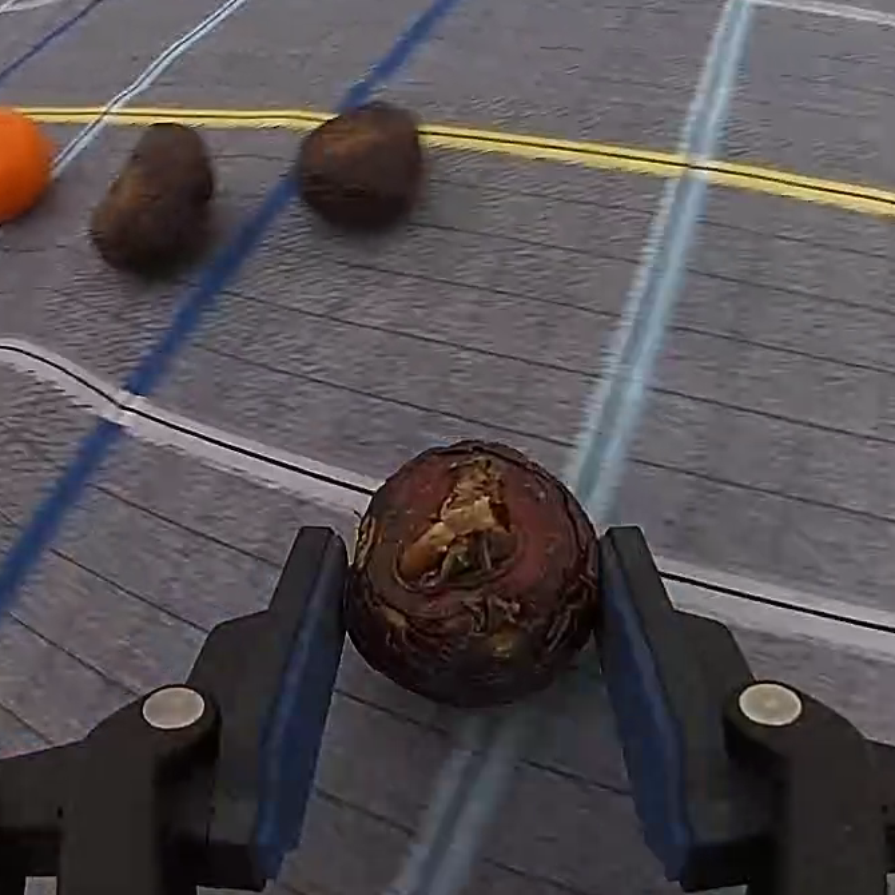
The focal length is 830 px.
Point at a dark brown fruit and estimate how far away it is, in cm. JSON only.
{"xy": [474, 552], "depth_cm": 10.4}
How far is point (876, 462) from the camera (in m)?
0.14
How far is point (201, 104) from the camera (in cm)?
26.4
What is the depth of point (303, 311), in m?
0.19
